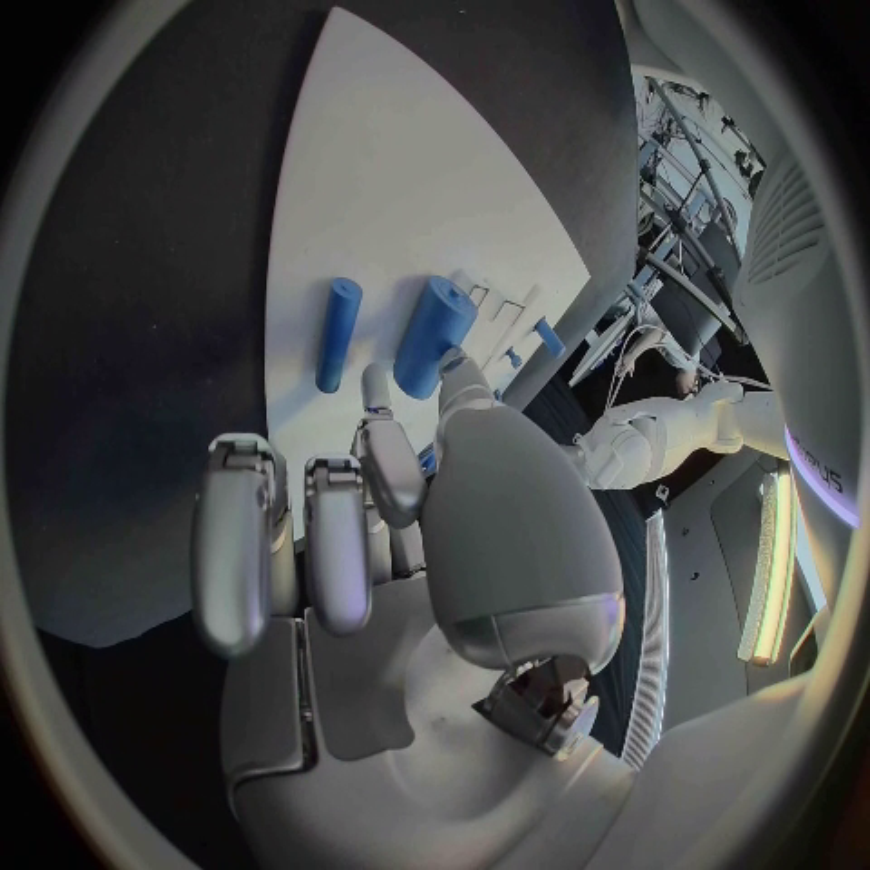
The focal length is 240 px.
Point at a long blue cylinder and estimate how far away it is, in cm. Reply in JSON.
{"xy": [345, 298], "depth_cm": 9.4}
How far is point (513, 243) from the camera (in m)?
0.151
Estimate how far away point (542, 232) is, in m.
0.160
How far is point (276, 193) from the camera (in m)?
0.059
